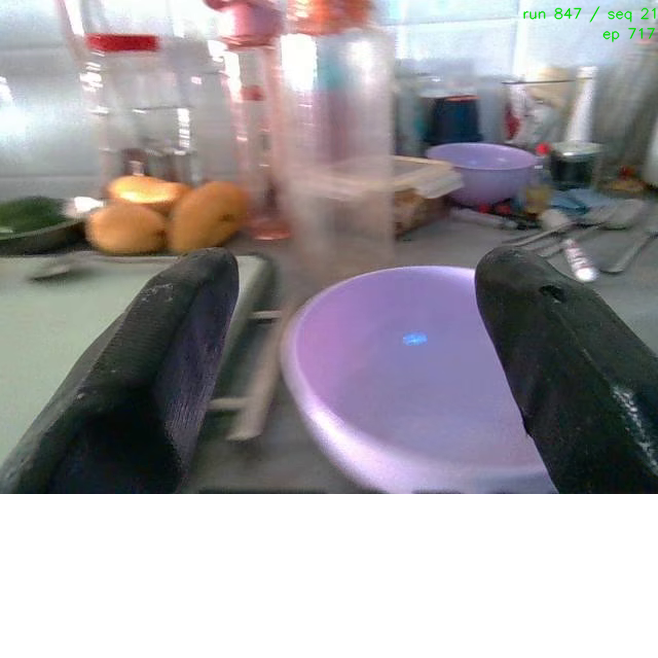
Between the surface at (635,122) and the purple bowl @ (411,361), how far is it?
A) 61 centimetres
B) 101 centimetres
A

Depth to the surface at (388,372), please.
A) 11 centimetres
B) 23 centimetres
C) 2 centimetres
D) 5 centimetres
B

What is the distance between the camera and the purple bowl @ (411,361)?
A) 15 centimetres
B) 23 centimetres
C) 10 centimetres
B

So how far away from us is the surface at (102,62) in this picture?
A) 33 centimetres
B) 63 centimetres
B

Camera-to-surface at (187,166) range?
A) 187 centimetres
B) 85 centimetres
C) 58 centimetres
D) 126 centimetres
C

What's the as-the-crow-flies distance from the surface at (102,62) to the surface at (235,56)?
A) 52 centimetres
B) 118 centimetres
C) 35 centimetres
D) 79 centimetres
C

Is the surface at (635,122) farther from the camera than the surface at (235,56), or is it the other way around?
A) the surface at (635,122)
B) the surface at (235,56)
A

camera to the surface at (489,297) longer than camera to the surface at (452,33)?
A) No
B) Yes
A

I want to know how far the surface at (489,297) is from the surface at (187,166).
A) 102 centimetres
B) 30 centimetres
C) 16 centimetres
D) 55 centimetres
D

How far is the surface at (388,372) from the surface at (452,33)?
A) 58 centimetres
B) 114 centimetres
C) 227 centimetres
A

